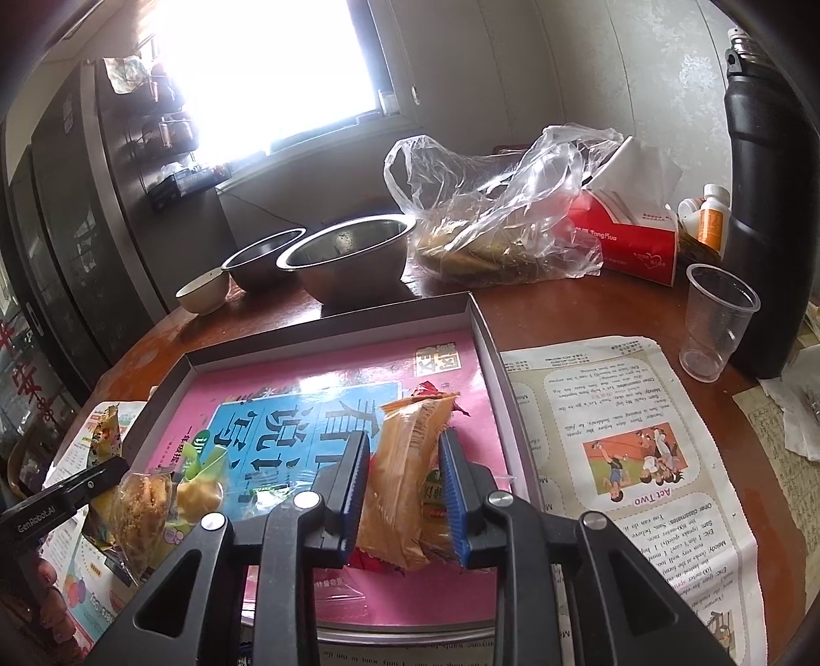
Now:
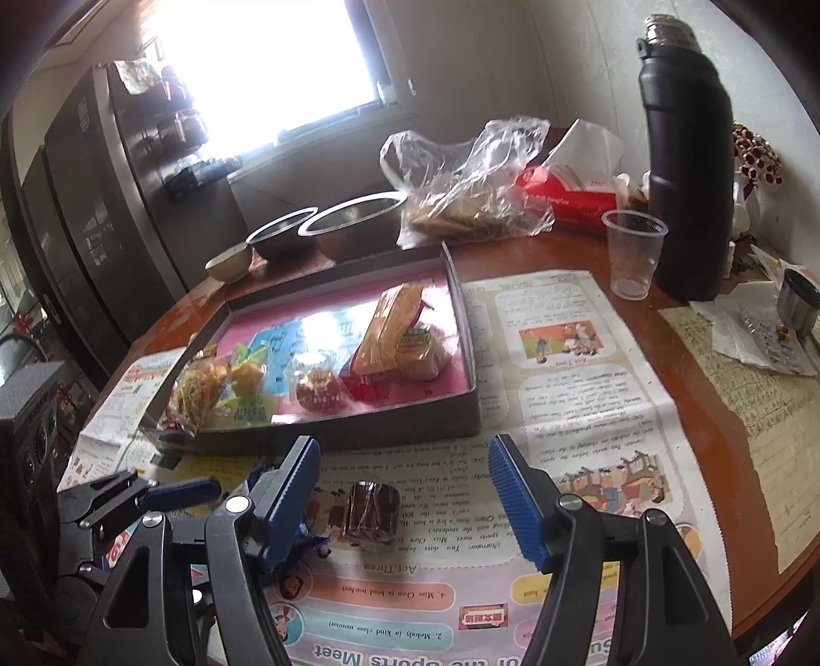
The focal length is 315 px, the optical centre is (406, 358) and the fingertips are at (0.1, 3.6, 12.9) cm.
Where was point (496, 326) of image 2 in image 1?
[552, 434]
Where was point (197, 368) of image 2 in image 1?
[129, 487]
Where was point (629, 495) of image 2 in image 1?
out of view
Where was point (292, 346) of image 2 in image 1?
[261, 441]
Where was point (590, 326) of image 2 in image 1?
[670, 433]
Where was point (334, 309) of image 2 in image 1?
[321, 380]
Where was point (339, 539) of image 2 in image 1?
out of view
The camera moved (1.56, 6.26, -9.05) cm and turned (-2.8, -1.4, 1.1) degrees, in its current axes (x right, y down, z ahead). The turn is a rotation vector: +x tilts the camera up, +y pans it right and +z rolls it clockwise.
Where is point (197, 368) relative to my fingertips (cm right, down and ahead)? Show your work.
In image 1: (129, 487)
Lens distortion: too large to triangulate
Depth by eye ≈ 21.4 cm
Right of the camera ≈ -17.0 cm
Down from the camera ≈ 0.8 cm
From the fingertips = (right, down, depth) - fingertips = (-17.0, 0.8, 21.4) - (0.1, 3.6, 12.9) = (-17.1, -2.8, 8.5) cm
Between the fingers? no
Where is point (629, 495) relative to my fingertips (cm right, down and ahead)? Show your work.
In image 1: out of view, so can't triangulate
Depth by eye ≈ 12.7 cm
Right of the camera ≈ 12.1 cm
Down from the camera ≈ 7.4 cm
From the fingertips = (right, down, depth) - fingertips = (12.1, 7.4, 12.7) - (0.1, 3.6, 12.9) = (12.0, 3.8, -0.2) cm
Between the fingers? no
